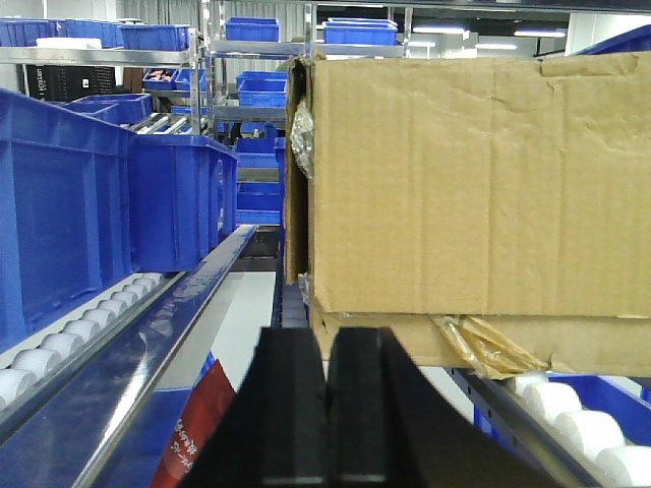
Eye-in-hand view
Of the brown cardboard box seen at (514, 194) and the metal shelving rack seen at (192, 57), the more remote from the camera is the metal shelving rack.
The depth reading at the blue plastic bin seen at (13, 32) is 225.4 cm.
